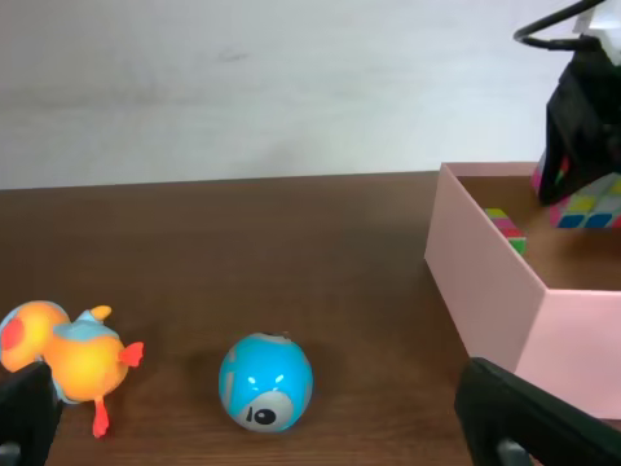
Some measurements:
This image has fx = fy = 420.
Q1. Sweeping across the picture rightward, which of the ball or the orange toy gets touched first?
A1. The orange toy

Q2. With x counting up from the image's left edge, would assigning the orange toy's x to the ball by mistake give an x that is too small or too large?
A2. Too small

